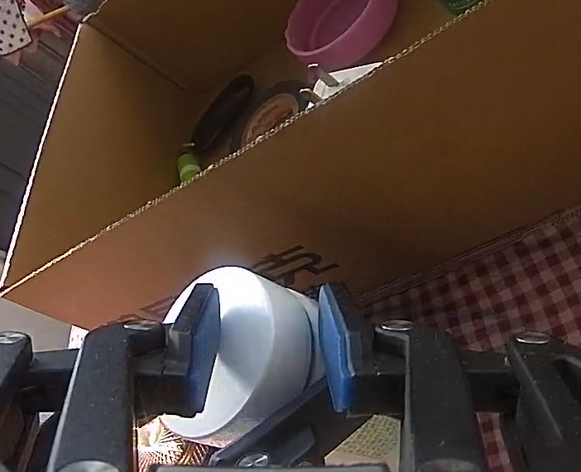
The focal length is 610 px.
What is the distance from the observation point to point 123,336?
0.095 meters

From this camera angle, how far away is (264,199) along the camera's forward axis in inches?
7.83

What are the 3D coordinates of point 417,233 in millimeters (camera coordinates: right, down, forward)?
(46, 0, 221)

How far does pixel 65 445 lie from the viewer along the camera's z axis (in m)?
0.065

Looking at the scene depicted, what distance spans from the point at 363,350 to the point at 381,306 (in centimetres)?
15.6

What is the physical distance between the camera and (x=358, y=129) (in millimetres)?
169

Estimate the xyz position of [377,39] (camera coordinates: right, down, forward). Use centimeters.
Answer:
(4.7, -10.3, 31.4)

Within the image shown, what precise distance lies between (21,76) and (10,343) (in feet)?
4.442

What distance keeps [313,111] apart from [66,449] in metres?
0.119

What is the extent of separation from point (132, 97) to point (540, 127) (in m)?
0.287

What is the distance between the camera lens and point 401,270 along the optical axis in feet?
0.805

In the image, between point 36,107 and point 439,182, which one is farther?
point 36,107

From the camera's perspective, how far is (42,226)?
30.5 centimetres

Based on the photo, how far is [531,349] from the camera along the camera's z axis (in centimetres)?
8.8

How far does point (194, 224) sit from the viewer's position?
213mm

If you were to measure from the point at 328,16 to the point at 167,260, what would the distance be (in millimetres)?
198

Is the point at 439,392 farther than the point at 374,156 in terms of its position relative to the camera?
No

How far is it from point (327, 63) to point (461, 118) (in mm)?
171

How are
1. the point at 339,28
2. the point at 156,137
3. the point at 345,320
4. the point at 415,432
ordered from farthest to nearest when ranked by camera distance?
the point at 156,137 > the point at 339,28 > the point at 345,320 > the point at 415,432

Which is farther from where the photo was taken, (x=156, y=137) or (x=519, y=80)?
(x=156, y=137)

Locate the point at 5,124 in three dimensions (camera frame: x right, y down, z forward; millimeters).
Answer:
(-607, -224, 1204)

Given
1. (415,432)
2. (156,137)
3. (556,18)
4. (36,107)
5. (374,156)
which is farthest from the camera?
(36,107)

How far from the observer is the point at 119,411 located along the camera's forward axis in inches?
2.88
